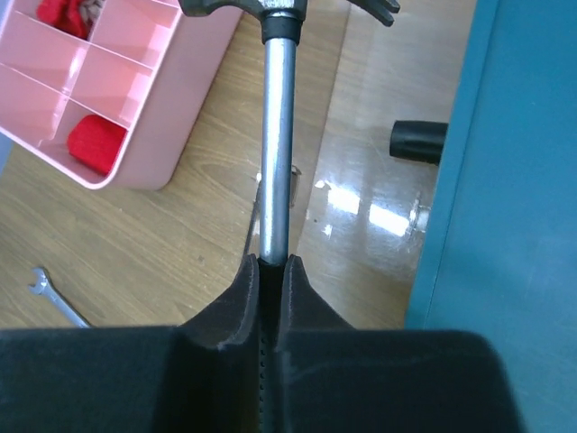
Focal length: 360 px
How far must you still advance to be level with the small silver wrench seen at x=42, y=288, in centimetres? 14.4
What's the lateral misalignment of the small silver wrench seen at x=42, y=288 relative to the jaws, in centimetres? left: 31.4
